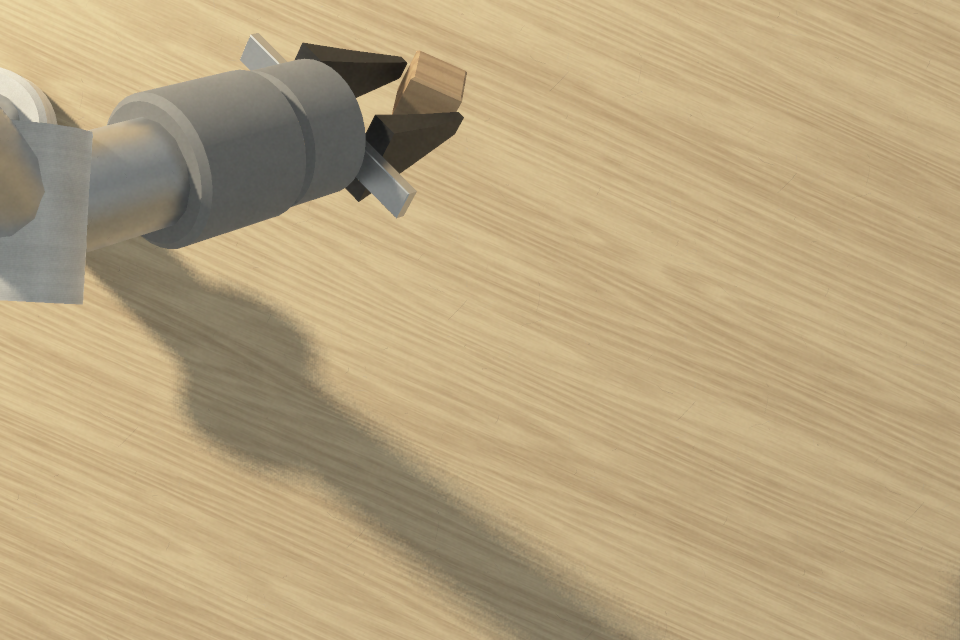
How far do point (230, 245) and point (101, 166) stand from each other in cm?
49.5

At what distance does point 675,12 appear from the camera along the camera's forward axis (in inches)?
44.55

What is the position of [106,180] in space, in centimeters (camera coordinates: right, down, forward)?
(-14.0, -5.2, 63.7)

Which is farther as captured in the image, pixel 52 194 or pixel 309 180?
pixel 309 180

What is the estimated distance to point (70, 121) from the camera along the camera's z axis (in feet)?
3.71

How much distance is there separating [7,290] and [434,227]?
1.805ft

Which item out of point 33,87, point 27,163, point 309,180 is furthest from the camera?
point 33,87

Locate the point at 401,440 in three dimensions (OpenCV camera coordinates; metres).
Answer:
(-0.052, 0.080, 1.132)

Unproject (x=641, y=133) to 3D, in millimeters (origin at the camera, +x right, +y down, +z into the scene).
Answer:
(108, -124, 1132)

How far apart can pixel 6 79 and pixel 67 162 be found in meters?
0.52

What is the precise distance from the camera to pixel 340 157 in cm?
72.4

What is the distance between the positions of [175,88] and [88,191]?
2.82 inches

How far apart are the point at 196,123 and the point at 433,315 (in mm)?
481

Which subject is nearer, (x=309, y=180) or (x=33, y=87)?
(x=309, y=180)

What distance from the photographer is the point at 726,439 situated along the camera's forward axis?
1132 millimetres

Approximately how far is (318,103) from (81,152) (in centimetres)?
12.5

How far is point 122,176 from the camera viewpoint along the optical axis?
642 millimetres

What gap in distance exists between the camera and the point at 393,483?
3.715 feet

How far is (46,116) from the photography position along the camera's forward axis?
110.1cm

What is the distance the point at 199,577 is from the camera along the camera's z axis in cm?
113.3

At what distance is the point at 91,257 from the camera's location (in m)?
1.13

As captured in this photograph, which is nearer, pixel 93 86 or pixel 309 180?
pixel 309 180

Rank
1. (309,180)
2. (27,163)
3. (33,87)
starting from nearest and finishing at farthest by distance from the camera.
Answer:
(27,163), (309,180), (33,87)
